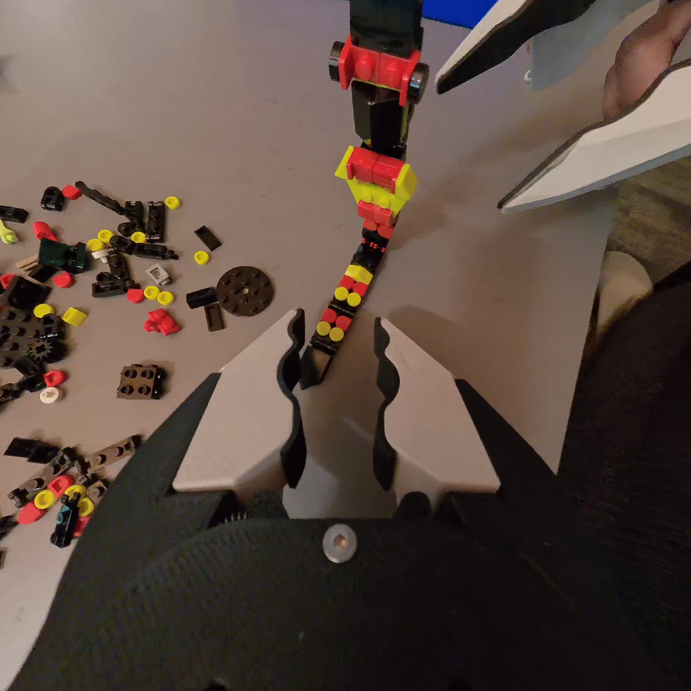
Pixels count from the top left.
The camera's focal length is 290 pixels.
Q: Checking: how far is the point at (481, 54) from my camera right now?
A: approx. 0.107 metres
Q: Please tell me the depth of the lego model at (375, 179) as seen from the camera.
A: approx. 0.109 metres
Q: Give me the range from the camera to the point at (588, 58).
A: approx. 0.267 metres
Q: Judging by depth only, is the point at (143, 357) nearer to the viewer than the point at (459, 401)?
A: no
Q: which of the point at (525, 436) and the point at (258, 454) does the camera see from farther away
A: the point at (525, 436)
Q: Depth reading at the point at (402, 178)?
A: approx. 0.102 metres
